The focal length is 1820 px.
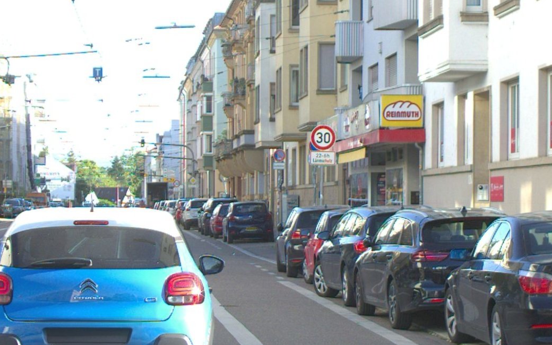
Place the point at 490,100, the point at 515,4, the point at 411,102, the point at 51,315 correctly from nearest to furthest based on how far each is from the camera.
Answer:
1. the point at 51,315
2. the point at 515,4
3. the point at 490,100
4. the point at 411,102

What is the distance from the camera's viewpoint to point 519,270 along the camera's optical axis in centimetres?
1718

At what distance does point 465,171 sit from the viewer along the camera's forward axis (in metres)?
42.3

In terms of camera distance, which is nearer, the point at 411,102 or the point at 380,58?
the point at 411,102

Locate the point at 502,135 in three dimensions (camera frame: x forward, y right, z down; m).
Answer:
(39.36, 4.85, -0.78)

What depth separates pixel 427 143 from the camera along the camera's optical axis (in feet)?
161

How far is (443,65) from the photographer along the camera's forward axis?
134 feet

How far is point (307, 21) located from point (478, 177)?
35.3 m

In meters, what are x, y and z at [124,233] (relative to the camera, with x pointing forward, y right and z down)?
(12.03, -1.00, 0.40)

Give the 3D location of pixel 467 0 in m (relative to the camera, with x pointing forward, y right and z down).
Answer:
(38.03, 3.95, -3.54)

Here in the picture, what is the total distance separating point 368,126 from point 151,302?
1590 inches

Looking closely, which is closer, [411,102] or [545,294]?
[545,294]

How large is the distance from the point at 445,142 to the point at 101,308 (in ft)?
112

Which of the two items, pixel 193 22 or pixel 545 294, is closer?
pixel 545 294

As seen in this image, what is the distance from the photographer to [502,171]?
129 ft

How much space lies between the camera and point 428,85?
152 ft

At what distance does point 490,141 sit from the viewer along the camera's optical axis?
131ft

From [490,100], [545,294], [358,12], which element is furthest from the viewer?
[358,12]

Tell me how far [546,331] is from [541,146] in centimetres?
1849

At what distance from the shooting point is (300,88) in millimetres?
75237

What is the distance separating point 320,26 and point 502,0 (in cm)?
2888

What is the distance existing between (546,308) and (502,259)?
186cm

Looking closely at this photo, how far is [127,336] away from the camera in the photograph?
11.7 m
